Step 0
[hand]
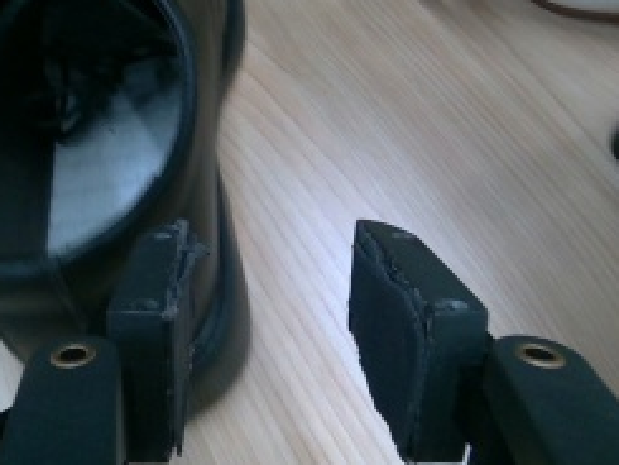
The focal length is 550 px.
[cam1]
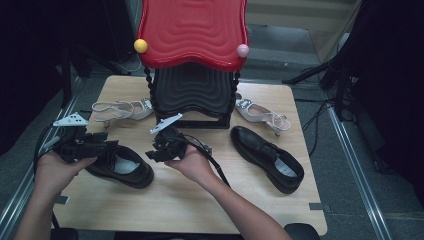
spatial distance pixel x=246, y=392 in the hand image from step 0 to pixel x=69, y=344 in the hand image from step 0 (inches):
5
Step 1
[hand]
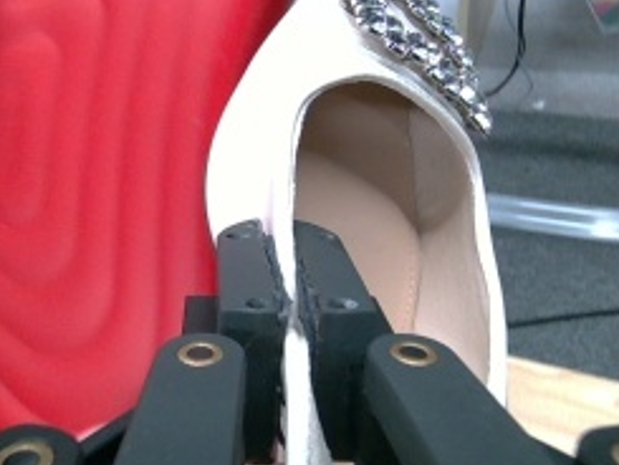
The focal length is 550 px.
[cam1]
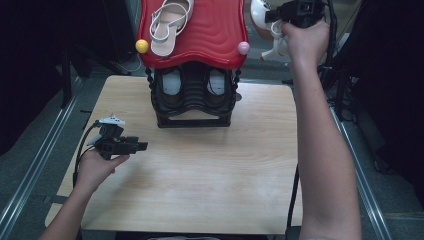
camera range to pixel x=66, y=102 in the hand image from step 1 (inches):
8
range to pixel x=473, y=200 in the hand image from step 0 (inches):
9
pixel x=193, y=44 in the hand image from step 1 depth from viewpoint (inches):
8
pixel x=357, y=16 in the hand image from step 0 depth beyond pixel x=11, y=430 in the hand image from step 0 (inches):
9
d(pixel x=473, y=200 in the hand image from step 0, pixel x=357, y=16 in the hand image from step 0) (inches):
4
